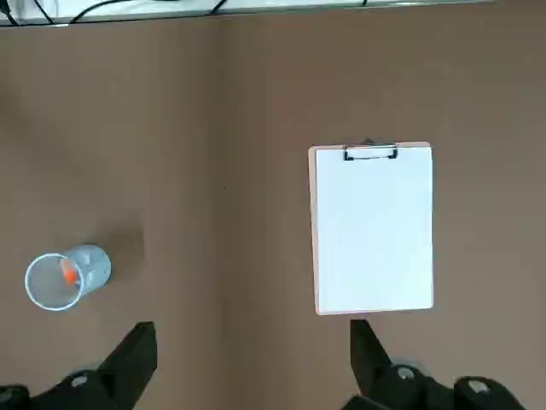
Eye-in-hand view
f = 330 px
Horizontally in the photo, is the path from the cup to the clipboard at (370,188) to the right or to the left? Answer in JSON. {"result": "right"}
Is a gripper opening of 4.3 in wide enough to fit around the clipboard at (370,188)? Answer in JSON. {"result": false}
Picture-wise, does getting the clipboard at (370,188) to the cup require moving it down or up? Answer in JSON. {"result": "down"}
